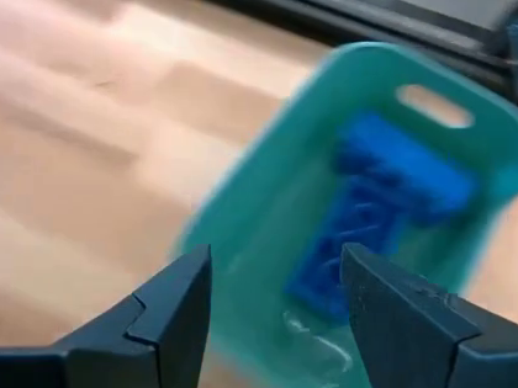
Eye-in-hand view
### Distance between end-effector fingertips and the teal tray near (374, 224) in mm? Format: JSON
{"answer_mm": 95}

